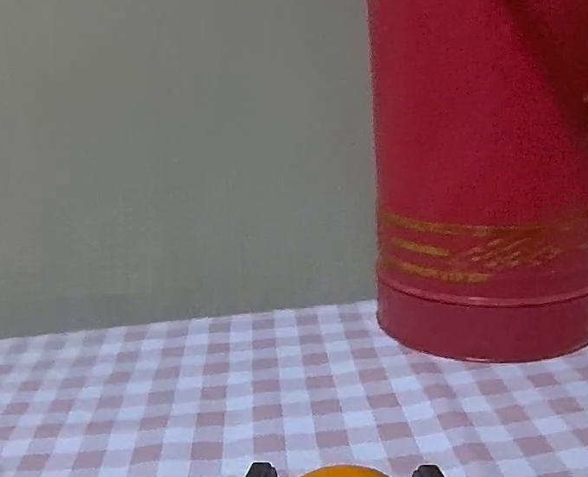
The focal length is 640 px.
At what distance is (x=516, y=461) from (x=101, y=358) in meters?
0.270

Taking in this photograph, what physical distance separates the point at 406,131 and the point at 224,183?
168 millimetres

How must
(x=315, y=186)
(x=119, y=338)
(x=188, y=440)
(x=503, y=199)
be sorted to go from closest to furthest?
(x=188, y=440)
(x=503, y=199)
(x=119, y=338)
(x=315, y=186)

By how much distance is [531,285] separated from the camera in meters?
0.342

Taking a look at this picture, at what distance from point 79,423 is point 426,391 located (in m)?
0.188

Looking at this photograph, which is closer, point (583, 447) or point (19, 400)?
point (583, 447)

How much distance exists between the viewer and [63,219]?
48.1 cm

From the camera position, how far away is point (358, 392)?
0.334m

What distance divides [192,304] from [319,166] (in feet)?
0.474

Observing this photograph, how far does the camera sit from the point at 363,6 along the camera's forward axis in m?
0.455

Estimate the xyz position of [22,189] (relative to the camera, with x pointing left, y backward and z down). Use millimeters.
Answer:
(212, -474, -43)

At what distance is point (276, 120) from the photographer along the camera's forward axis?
0.471 meters

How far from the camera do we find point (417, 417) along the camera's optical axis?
304 mm

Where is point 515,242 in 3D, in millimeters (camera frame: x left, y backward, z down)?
(-120, -338, 1)

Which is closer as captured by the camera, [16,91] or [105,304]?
[16,91]

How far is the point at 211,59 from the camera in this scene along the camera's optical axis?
1.509 feet

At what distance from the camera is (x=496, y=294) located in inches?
13.62

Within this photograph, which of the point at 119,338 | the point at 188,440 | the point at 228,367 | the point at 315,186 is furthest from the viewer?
the point at 315,186

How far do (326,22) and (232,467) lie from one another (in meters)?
0.321

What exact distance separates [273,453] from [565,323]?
0.186 metres

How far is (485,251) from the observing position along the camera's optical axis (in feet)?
1.127

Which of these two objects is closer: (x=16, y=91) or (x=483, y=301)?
(x=483, y=301)

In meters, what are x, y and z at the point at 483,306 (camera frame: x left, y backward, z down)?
(-0.105, -0.348, 0.037)
